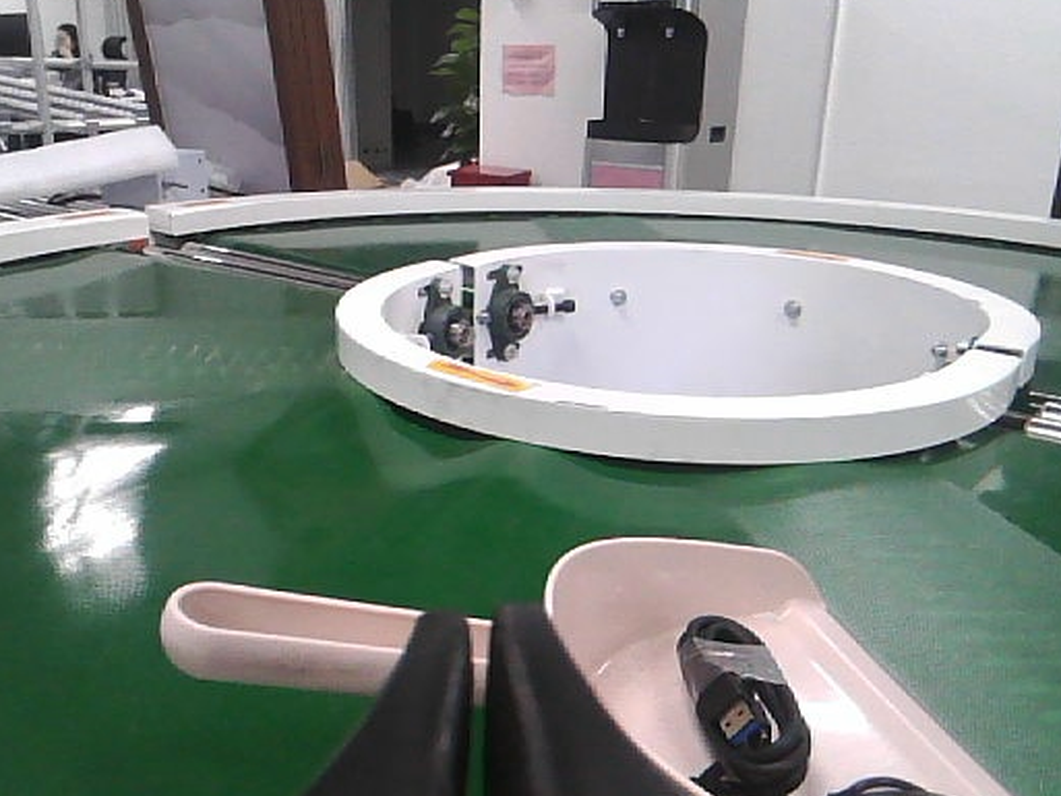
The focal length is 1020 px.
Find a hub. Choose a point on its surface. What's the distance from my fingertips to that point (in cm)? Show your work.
Where the fingertips would meet: at (480, 674), depth ≈ 12.0 cm
Hub: at (695, 352), depth ≈ 116.2 cm
Forward = object depth - fingertip depth = 116.2 - 12.0 = 104.2 cm
Right of the fingertips ≈ 24.6 cm
Down from the fingertips ≈ -10.6 cm
Total distance = √(forward² + right² + down²) = √(104.2² + 24.6² + (-10.6)²) = 107.6 cm
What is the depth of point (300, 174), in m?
1.936
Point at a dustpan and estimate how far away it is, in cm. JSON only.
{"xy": [675, 610], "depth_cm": 44.8}
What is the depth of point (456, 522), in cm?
55.9
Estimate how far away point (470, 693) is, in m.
0.101
